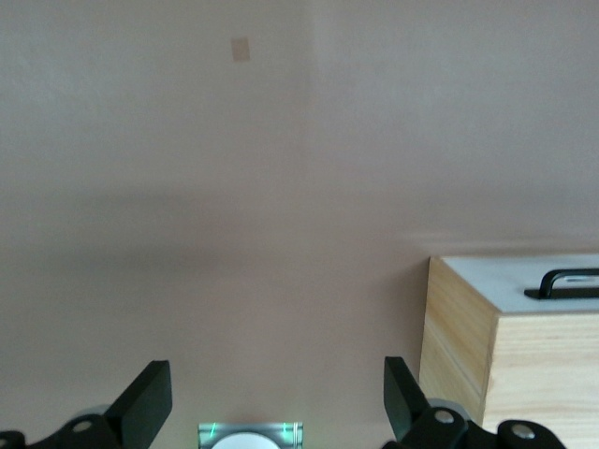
Input: In this picture, the handle is left of the gripper or right?
Output: right
Input: Teleop check — nudging the hand 620 millimetres forward, would it still be short of the handle?
Output: No
